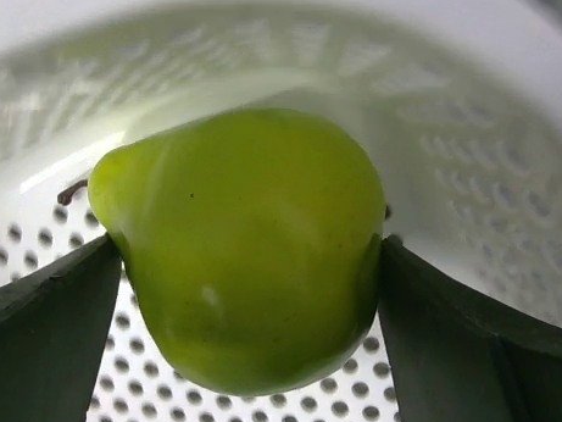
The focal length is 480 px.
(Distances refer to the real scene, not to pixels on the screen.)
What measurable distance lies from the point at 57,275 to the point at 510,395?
0.094 metres

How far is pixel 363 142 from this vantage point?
0.505 ft

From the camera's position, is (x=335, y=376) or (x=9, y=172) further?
(x=335, y=376)

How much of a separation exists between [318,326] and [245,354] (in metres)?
0.018

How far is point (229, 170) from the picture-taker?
0.335ft

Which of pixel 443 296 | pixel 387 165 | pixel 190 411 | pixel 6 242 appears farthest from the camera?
pixel 190 411

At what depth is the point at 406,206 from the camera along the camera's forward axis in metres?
0.160

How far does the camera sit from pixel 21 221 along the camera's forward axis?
0.563ft

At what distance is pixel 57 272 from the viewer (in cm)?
11.0

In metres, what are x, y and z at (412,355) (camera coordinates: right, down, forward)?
(0.030, 0.033, 0.113)

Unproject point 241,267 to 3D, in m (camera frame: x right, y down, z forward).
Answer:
(-0.008, 0.012, 0.102)

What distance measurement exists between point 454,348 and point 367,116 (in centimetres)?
8.1

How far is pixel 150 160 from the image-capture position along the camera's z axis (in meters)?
0.116

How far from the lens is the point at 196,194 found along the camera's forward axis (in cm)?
10.4

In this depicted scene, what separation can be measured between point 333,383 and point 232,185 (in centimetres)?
11.7

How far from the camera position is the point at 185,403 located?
196mm

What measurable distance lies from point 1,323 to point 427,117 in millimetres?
119

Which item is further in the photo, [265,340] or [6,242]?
[6,242]

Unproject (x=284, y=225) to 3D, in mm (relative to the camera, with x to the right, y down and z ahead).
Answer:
(1, 3, 101)

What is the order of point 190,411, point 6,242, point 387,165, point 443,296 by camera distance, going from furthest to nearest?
point 190,411
point 6,242
point 387,165
point 443,296

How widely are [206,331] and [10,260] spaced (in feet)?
0.364

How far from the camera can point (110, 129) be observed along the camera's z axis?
0.154m

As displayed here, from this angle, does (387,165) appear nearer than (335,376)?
Yes
